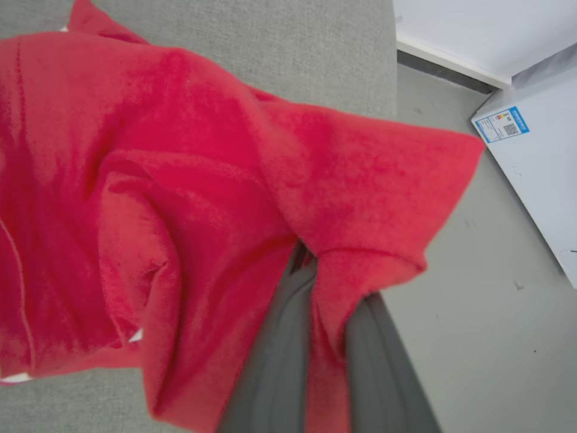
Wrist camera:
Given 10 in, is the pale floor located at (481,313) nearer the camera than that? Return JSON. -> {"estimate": false}
